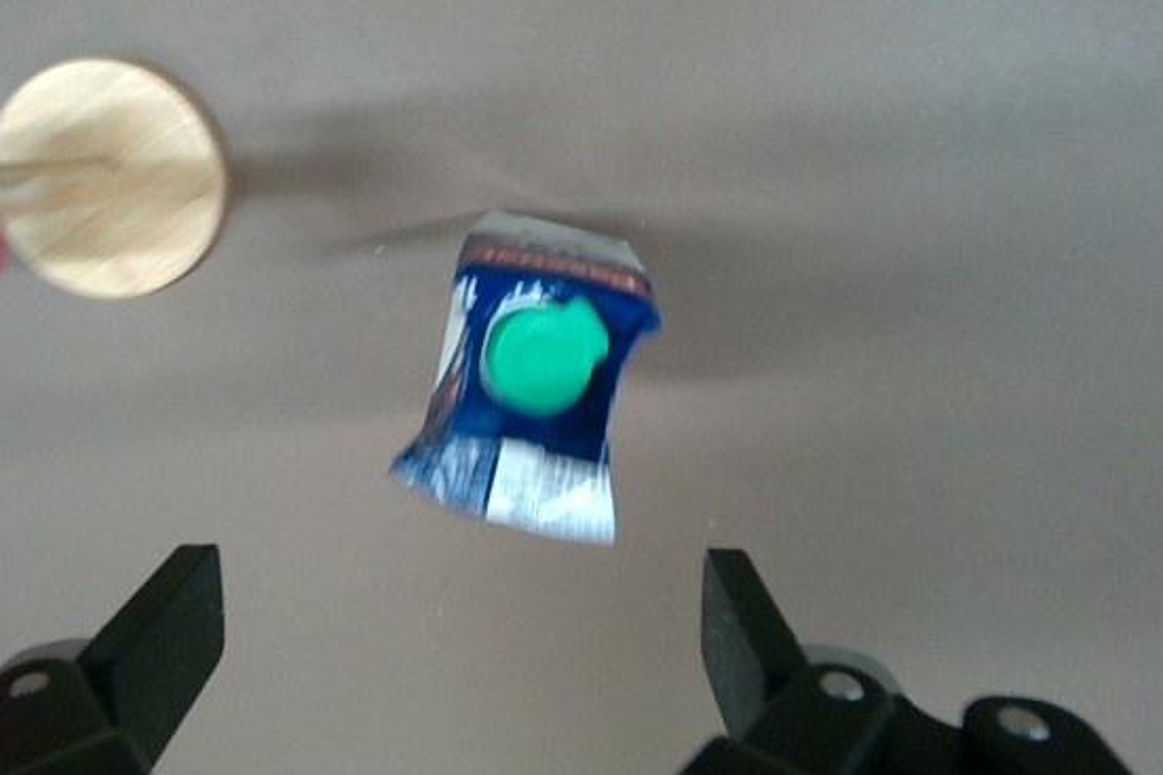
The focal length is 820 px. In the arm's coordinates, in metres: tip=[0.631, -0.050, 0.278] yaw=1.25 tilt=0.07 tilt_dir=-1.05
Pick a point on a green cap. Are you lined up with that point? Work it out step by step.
Green cap: pixel (545, 347)
Spot straight below the gripper: (490, 461)
Gap right in the picture ≈ 0.017 m
Gap up in the picture ≈ 0.034 m
Picture right, in the arm's axes = (cos(yaw), sin(yaw)) = (cos(1.25), sin(1.25)) = (0.315, 0.949)
Picture up, in the arm's axes = (-sin(yaw), cos(yaw)) = (-0.949, 0.315)
Move = gap right · picture right + gap up · picture up = 0.017 · (0.315, 0.949) + 0.034 · (-0.949, 0.315) = (-0.027, 0.027) m
New position = tip + move = (0.631, -0.050) + (-0.027, 0.027) = (0.604, -0.023) m
Distance to move = √((-0.027)² + 0.027²) = 0.038 m
Lined up (within 0.02 m)? 0.038 ≥ 0.02, so no
